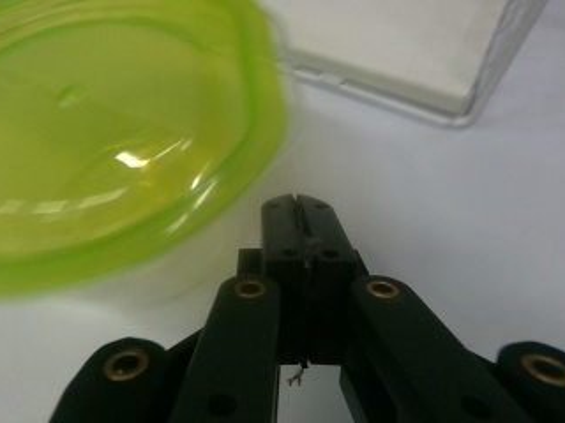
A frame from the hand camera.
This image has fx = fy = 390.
[request] Is the distance from the camera to the point at (205,265) smaller than the distance from the camera to the point at (60,152)? (yes/no)
[reply] yes
[request] Is the lime-green lid at (75,150) at less than 0.38 meters from the camera? (yes/no)
[reply] yes
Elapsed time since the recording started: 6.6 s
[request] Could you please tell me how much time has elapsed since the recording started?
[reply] The elapsed time is 6.6 seconds.
[request] Straight-line distance, the point at (470,161) to the lime-green lid at (75,150) in metres?
[reply] 0.159 meters
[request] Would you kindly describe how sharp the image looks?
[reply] Slightly blurry and soft.
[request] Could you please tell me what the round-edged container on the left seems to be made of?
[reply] It seems to be made of plastic.
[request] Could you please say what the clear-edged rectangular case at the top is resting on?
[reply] A white surface.
[request] Estimate depth: the point at (470,161). (Unit: metres)
[reply] 0.153 meters
